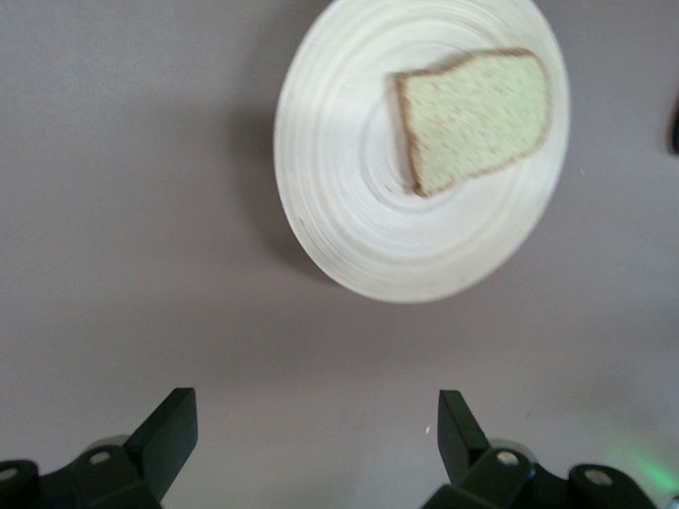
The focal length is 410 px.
**To shove the bread at pixel 477,116 toward the middle of the image, which side of it do you press on, right or left?
(A) left
(B) right**
(B) right

**To tow the bread at pixel 477,116 closer to the centre of the photo, which side of it should the rope be tied to, right or left?
(A) left
(B) right**
(A) left

